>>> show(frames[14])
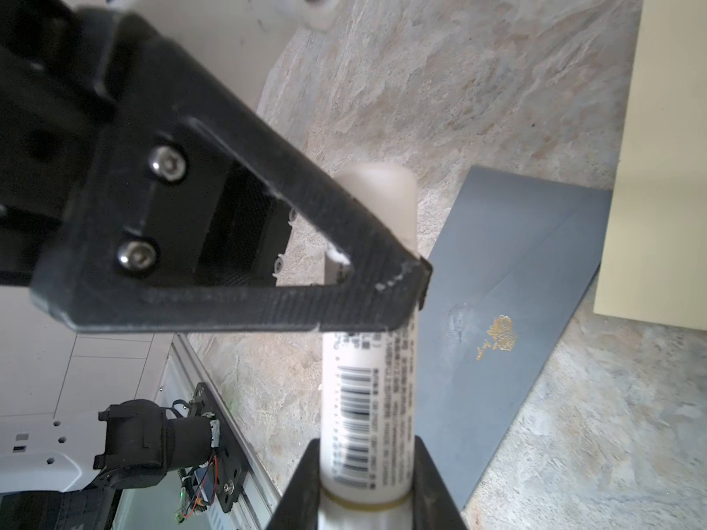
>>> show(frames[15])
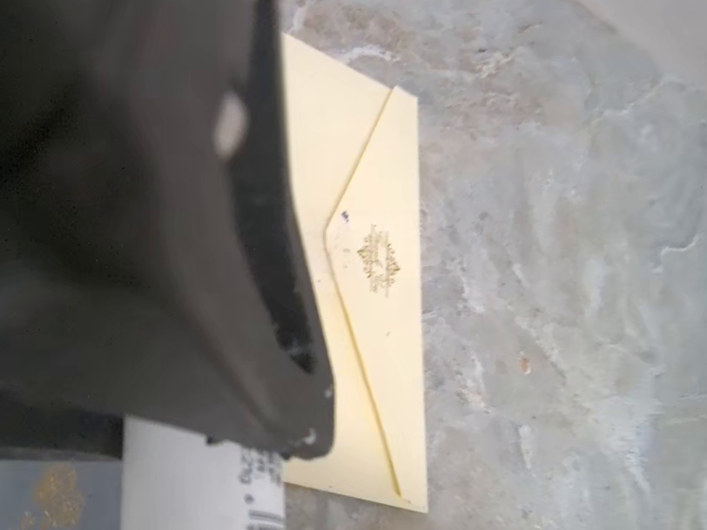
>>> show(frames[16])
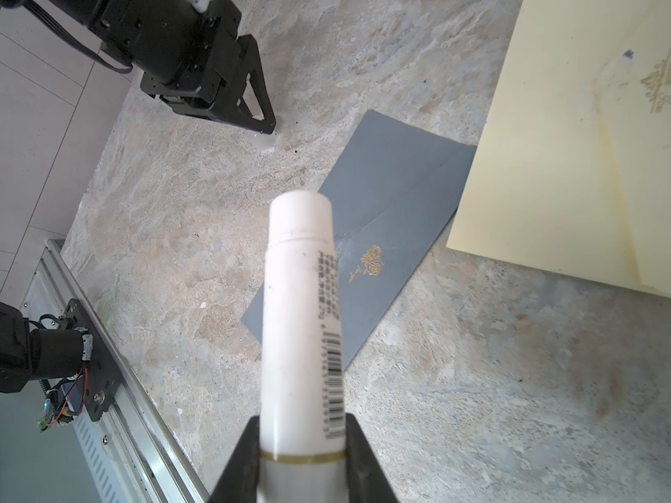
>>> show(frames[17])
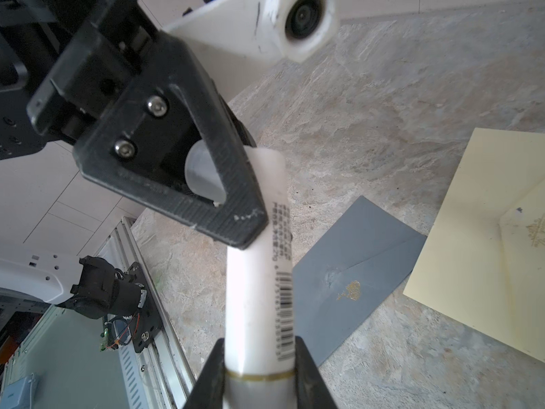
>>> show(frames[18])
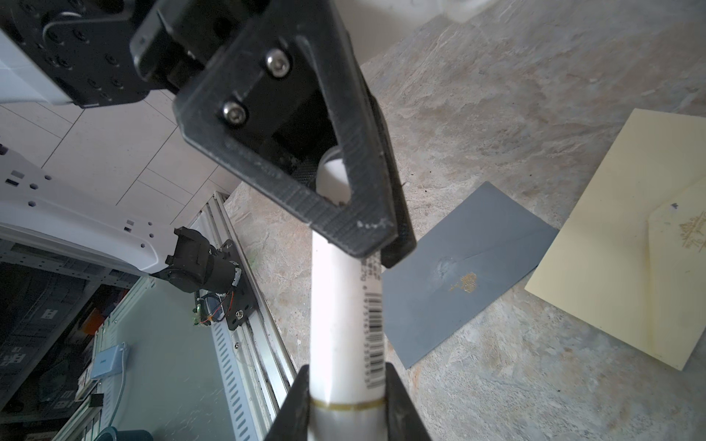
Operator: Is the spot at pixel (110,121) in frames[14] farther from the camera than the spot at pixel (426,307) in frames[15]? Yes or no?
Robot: No.
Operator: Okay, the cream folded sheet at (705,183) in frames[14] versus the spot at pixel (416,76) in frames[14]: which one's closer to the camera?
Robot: cream folded sheet at (705,183) in frames[14]
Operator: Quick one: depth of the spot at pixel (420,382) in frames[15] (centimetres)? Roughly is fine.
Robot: 29
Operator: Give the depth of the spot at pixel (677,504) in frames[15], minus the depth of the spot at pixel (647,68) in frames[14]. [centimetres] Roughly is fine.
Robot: 18
